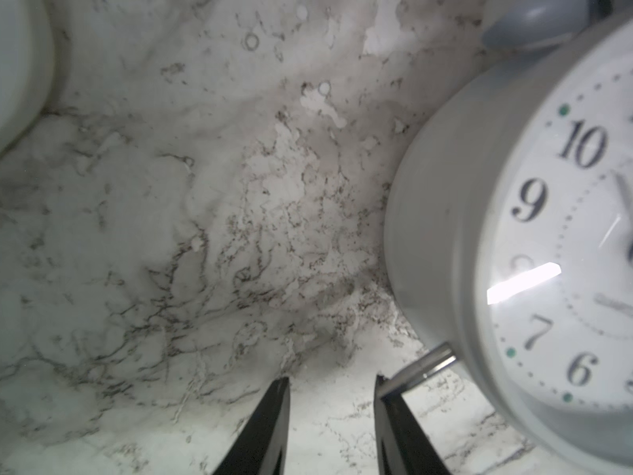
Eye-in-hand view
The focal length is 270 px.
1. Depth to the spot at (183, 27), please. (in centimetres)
It's 9.5 centimetres away.
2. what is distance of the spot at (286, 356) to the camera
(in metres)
0.113 metres from the camera.
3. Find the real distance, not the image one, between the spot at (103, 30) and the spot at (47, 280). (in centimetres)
Approximately 9.2 centimetres.
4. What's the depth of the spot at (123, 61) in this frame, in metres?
Depth: 0.098 metres.
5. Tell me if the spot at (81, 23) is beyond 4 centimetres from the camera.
Yes.
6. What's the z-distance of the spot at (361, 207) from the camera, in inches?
Approximately 4.0 inches.
